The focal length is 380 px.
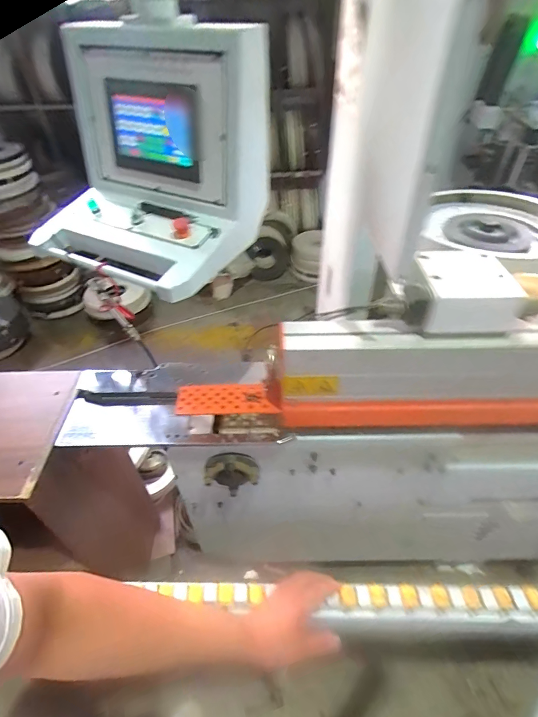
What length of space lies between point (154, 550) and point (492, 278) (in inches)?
57.94

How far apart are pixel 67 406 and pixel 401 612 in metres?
0.82

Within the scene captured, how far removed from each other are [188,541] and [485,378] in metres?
1.31

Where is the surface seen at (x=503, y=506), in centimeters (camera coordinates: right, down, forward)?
(66.0, 41.6, 106.9)

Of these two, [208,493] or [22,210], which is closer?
[208,493]

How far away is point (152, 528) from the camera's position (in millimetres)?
1511

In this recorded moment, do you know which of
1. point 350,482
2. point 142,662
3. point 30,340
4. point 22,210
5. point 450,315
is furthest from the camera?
point 30,340

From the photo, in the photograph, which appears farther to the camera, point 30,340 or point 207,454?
point 30,340

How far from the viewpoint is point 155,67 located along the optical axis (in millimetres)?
862

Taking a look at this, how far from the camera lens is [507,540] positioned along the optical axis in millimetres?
1266

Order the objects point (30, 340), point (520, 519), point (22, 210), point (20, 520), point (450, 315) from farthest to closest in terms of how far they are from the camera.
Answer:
point (30, 340) → point (22, 210) → point (520, 519) → point (20, 520) → point (450, 315)

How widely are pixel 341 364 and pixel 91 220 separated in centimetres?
76.9

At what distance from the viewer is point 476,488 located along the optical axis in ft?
3.29

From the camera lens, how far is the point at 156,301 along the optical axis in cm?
274.7

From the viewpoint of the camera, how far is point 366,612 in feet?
2.04

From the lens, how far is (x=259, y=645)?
0.48 meters

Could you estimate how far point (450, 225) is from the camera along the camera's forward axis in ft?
5.33

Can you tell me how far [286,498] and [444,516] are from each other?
1.579 feet

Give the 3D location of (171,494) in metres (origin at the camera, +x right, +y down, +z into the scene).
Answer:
(-0.420, 0.584, 1.640)

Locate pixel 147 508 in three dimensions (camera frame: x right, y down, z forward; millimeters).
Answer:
(-494, 606, 1547)

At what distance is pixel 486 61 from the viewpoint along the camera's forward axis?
7.050 ft

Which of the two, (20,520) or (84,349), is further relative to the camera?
(84,349)

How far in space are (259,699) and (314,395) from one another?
1016 millimetres
